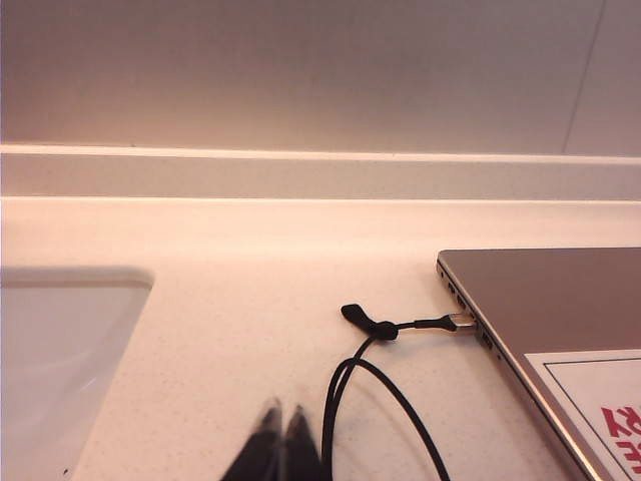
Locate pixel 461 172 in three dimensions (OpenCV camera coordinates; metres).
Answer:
(0.154, -0.080, 0.532)

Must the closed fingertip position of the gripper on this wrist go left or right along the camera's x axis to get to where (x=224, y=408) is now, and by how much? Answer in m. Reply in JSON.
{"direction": "left", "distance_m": 0.047}

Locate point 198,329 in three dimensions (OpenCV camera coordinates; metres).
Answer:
(-0.088, 0.059, 0.306)

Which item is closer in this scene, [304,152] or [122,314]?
[122,314]

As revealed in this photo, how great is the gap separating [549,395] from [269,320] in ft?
0.581

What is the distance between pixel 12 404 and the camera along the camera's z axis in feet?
0.825

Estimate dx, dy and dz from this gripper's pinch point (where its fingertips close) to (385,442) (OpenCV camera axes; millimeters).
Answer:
(37, 63, 135)

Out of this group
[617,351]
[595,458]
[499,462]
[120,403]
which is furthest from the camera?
[617,351]

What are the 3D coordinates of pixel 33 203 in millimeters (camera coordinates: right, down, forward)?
(-309, -40, 478)

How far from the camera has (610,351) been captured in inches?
10.63

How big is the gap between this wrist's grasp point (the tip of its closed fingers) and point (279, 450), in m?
0.143

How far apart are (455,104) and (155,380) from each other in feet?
1.360

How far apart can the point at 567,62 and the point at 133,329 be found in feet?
1.660

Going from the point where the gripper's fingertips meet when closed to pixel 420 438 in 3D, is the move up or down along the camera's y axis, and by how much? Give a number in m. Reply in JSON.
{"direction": "down", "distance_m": 0.062}

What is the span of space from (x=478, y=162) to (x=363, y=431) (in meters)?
0.382

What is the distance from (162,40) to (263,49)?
0.320ft

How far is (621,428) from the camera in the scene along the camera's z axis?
0.218 m

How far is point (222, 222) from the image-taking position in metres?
0.463

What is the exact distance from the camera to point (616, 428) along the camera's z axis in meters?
0.218

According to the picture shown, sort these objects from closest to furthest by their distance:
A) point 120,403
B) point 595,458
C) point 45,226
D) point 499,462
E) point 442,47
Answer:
point 595,458 → point 499,462 → point 120,403 → point 45,226 → point 442,47

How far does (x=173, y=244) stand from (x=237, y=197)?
0.385 feet

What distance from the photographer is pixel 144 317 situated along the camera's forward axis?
1.039ft

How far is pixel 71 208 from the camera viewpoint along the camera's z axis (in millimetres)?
471

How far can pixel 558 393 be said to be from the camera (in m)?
0.238

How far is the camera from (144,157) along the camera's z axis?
1.581ft

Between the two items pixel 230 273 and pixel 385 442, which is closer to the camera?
pixel 385 442

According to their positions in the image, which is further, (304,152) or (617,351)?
(304,152)
